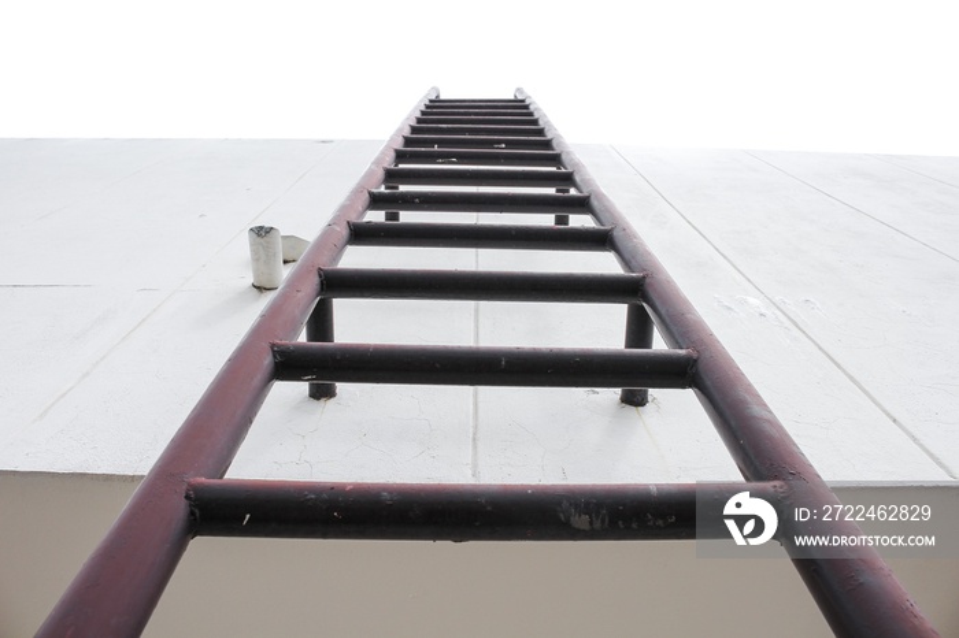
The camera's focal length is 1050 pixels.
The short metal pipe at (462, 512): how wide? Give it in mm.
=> 34 millimeters
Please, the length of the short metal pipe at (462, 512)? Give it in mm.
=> 403 millimeters
